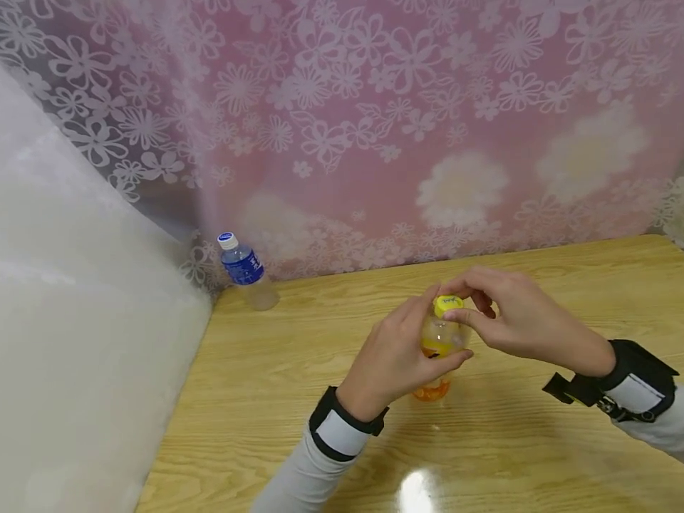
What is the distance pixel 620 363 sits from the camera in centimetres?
27.6

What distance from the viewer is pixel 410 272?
0.754m

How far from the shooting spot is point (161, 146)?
1.803 feet

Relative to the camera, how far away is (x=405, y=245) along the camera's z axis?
74.3 centimetres

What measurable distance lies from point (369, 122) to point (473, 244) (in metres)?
0.381

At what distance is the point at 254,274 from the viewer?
692 millimetres

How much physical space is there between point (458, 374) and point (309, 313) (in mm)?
324

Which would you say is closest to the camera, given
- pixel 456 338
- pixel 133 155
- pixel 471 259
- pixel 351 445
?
pixel 351 445

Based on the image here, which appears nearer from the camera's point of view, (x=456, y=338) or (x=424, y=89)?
(x=456, y=338)

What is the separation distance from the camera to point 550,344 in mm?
299

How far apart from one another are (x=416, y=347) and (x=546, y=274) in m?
0.472

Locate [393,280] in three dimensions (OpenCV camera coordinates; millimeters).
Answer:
(114, 58, 749)

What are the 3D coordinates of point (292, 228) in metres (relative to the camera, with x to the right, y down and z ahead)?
(-0.097, -0.061, 0.698)

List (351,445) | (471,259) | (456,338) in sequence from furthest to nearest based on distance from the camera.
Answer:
(471,259) > (456,338) > (351,445)

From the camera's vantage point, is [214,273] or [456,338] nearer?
[456,338]

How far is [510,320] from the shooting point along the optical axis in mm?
311

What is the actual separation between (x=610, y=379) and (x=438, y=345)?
0.164 m

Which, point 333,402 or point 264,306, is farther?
point 264,306

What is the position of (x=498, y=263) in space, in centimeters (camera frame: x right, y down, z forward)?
(34.8, 1.7, 73.8)

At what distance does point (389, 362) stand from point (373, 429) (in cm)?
8.0

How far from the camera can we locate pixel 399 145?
556 mm

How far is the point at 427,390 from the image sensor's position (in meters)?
0.471

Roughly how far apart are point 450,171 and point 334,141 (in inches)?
8.69
